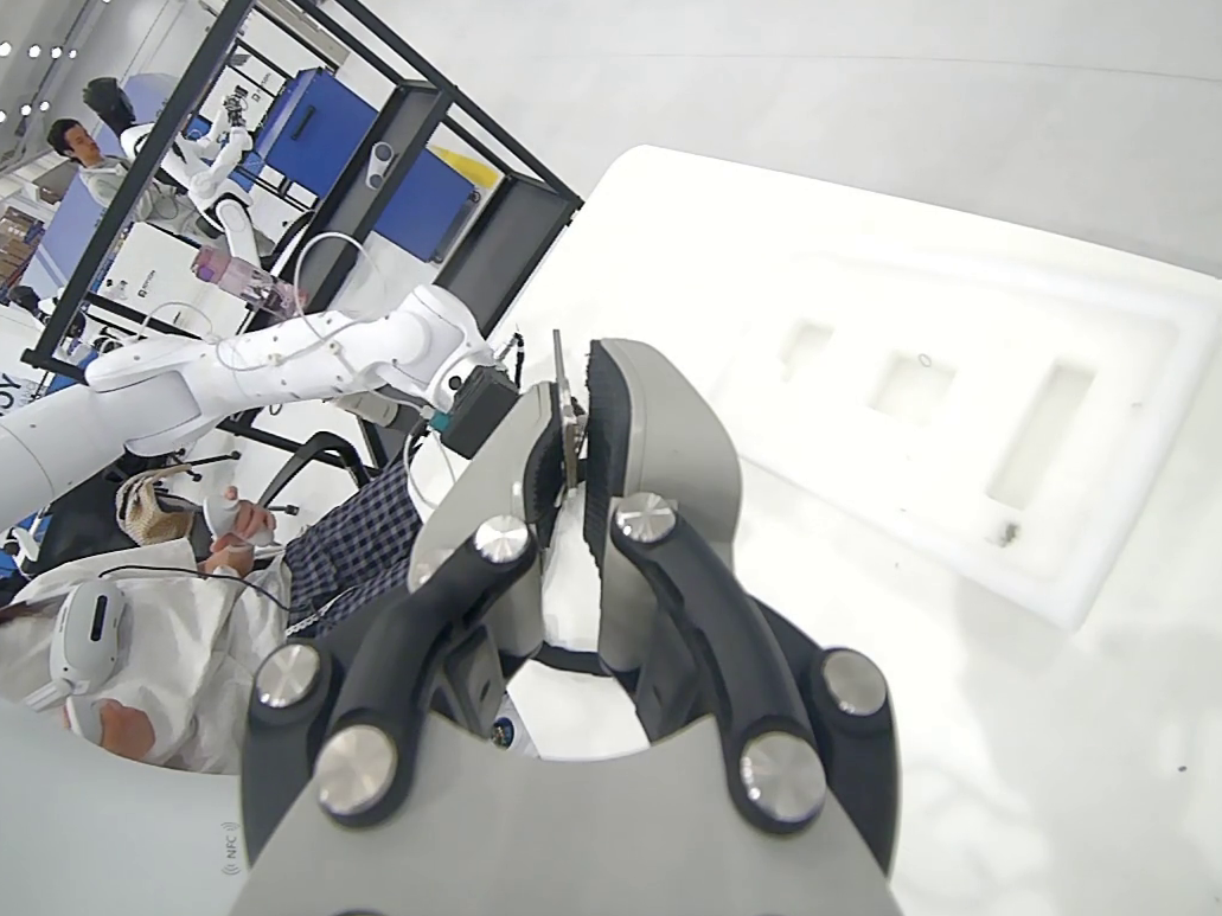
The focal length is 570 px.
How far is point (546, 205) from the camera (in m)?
1.286
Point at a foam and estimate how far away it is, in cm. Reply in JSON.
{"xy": [1115, 452], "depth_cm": 31.1}
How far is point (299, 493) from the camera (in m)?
2.514
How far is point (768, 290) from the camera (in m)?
0.537
